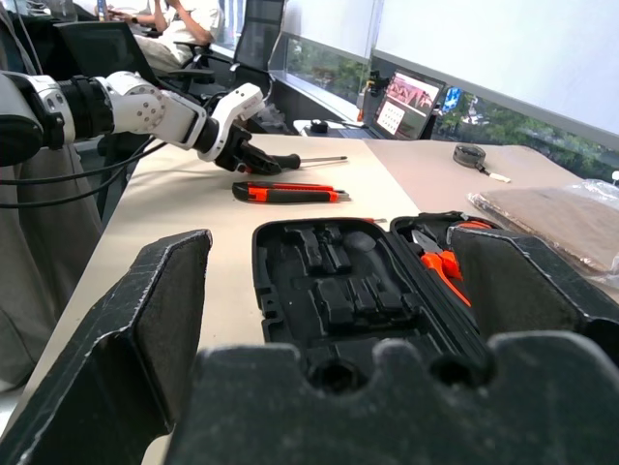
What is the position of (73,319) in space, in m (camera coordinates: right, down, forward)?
(-0.183, 0.071, 0.294)

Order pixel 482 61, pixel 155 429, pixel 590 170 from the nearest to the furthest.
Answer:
pixel 155 429 → pixel 590 170 → pixel 482 61

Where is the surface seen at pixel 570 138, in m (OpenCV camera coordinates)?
(0.600, -0.204, 0.861)

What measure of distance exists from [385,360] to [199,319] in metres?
0.053

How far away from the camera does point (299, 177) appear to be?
0.562 m

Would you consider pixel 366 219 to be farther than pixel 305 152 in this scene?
No

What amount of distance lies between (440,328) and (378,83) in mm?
1126

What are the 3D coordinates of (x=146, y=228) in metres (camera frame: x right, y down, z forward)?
(-0.172, 0.000, 0.407)

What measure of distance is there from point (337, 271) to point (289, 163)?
25.3cm

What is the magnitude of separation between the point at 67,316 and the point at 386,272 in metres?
0.272

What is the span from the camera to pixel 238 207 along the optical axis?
0.467 meters

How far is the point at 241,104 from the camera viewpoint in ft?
1.621

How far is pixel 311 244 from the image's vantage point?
1.230ft

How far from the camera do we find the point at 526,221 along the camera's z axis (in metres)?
0.461

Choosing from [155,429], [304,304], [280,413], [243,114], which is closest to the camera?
[280,413]

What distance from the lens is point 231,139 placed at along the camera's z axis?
494mm

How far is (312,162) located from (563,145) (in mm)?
663

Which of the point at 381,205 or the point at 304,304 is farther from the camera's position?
the point at 381,205

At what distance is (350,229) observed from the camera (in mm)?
413

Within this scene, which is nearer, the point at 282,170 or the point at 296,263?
the point at 296,263

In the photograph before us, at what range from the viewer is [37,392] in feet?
0.176

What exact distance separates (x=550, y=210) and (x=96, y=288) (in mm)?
527

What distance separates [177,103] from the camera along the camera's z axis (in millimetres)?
435
